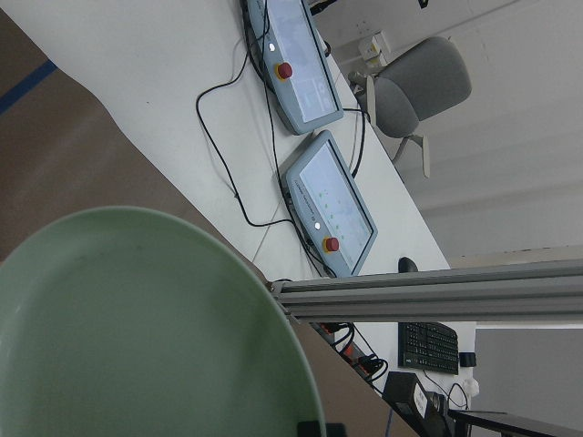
In terms of distance to the camera, which is greater: point column 505, row 152 or point column 258, row 295?
[a] point column 258, row 295
[b] point column 505, row 152
b
Distance of point column 386, row 34 from the lens?
[a] 392.3 centimetres
[b] 217.3 centimetres
[c] 708.4 centimetres
[d] 1279.1 centimetres
b
Tell me the distance between the camera and point column 225, row 93.
[a] 643.7 centimetres
[b] 72.8 centimetres
[c] 311.3 centimetres
[d] 150.5 centimetres
b
